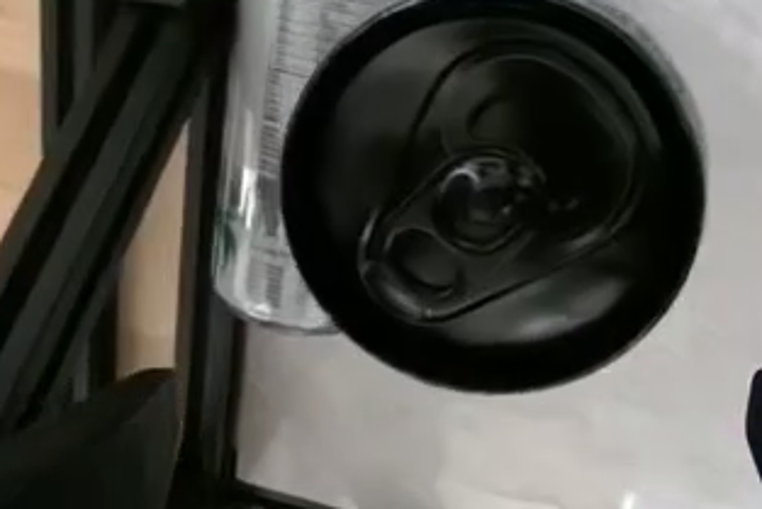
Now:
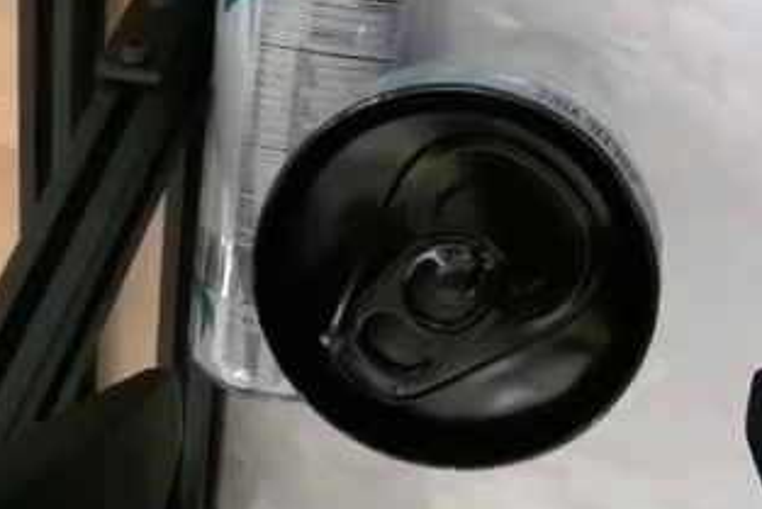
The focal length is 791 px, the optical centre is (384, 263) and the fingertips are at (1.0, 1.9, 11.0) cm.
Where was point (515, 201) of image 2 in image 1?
[555, 113]
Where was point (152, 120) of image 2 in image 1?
[175, 46]
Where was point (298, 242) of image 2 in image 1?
[327, 155]
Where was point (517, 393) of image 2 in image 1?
[548, 318]
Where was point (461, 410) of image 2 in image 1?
[490, 335]
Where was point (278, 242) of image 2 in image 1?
[307, 155]
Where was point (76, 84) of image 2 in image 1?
[98, 11]
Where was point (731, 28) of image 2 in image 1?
out of view
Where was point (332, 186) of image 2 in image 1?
[364, 96]
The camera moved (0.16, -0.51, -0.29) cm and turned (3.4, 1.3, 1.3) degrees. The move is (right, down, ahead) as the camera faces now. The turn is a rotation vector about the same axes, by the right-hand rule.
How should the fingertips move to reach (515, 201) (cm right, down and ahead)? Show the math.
In image 1: (555, 113)
Lens distortion: small
Corrected for the turn = (555, 113) rotated by (-3.4, -1.3, -1.3) degrees = (532, 158)
Disparity in y = 158 - 201 = -43 px
Pixels from centre = 158 - 263 = -105 px
Depth = (focal length * move down - pixels from centre * move ahead) / disparity = (791 * (-0.51) - (-105) * (-0.29)) / (-43) = (-403.41 - 30.45) / (-43) = -433.86 / (-43) = 10.1 cm
Right of the camera = (x - centre x) * depth / focal length = (515 - 384) * 10.1 / 791 = 1.7 cm
Down from the camera = (y - centre y) * depth / focal length = (201 - 263) * 10.1 / 791 = -0.8 cm
Offset = (right, down, depth) - fingertips = (1.7, -0.8, 10.1) - (1.0, 1.9, 11.0) = (0.7, -2.7, -0.9) cm
Between the fingers? no
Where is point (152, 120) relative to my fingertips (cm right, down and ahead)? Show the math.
In image 1: (175, 46)
Lens distortion: small
Corrected for the turn = (175, 46) rotated by (-3.4, -1.3, -1.3) degrees = (154, 99)
Disparity in y = 99 - 120 = -21 px
Pixels from centre = 99 - 263 = -164 px
Depth = (focal length * move down - pixels from centre * move ahead) / disparity = (791 * (-0.51) - (-164) * (-0.29)) / (-21) = (-403.41 - 47.56) / (-21) = -450.97 / (-21) = 21.5 cm
Right of the camera = (x - centre x) * depth / focal length = (152 - 384) * 21.5 / 791 = -6.3 cm
Down from the camera = (y - centre y) * depth / focal length = (120 - 263) * 21.5 / 791 = -3.9 cm
Offset = (right, down, depth) - fingertips = (-6.3, -3.9, 21.5) - (1.0, 1.9, 11.0) = (-7.3, -5.8, 10.5) cm
Between the fingers? no
